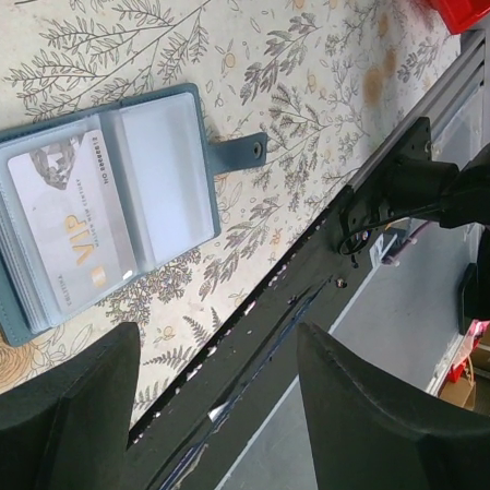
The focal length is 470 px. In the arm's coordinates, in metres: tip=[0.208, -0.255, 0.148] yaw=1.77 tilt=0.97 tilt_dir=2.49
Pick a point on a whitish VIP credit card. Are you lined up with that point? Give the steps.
Whitish VIP credit card: pixel (73, 224)
Where the gripper would land if lowered straight down: (34, 255)
Error right in the image ~ 0.023 m
Error up in the image ~ 0.012 m
Image right, in the arm's axes = (cos(yaw), sin(yaw)) = (cos(1.77), sin(1.77)) = (-0.198, 0.980)
Image up, in the arm's axes = (-sin(yaw), cos(yaw)) = (-0.980, -0.198)
Move = error right * image right + error up * image up = 0.023 * (-0.198, 0.980) + 0.012 * (-0.980, -0.198) = (-0.016, 0.020) m
New position = tip + move = (0.208, -0.255) + (-0.016, 0.020) = (0.192, -0.235) m
Length of the move = sqrt((-0.016)**2 + 0.020**2) = 0.026 m
Lined up (within 0.02 m)? 0.026 >= 0.02, so no
